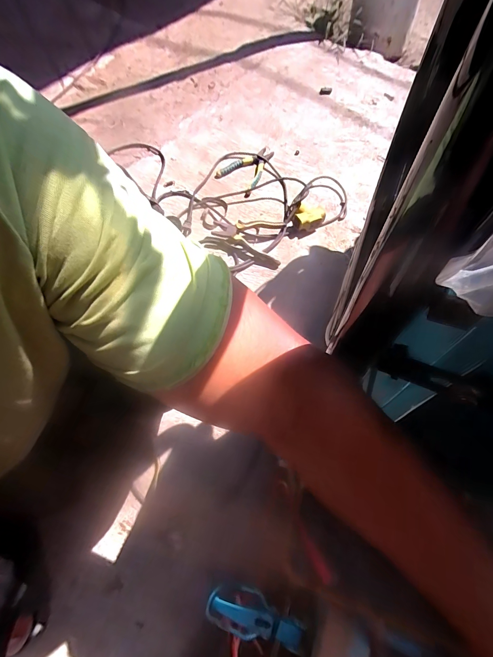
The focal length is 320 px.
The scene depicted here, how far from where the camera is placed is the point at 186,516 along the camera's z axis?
0.590m

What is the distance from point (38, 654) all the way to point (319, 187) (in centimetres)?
116.5

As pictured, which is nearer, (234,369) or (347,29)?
(234,369)

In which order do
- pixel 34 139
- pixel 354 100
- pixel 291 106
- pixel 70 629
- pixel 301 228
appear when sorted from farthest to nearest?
pixel 354 100, pixel 291 106, pixel 301 228, pixel 70 629, pixel 34 139

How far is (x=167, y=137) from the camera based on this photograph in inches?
39.96

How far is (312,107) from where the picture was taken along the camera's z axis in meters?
1.127

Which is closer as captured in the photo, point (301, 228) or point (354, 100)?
point (301, 228)

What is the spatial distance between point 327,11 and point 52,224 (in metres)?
2.130

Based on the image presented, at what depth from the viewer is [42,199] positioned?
0.145 meters

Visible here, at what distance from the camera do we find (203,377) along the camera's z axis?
0.602 feet

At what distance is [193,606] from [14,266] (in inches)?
24.48

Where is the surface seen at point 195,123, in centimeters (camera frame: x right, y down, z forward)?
(-17.0, -68.7, 107.4)

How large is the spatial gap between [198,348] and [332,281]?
72.5 cm

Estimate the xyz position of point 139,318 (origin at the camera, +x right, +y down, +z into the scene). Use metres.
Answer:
(-0.058, -0.005, 0.172)

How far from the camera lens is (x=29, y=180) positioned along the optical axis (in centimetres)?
14.2

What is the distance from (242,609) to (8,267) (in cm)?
36.0

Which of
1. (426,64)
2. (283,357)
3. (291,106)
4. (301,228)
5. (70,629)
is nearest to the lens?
(283,357)

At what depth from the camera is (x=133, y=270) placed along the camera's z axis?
6.78 inches

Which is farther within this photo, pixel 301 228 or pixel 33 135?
pixel 301 228

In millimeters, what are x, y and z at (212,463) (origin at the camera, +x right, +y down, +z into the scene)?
(-66, 266, 629)

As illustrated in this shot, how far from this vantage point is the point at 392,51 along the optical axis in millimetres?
1444

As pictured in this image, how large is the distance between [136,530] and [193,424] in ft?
0.676

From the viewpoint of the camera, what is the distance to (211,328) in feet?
0.604
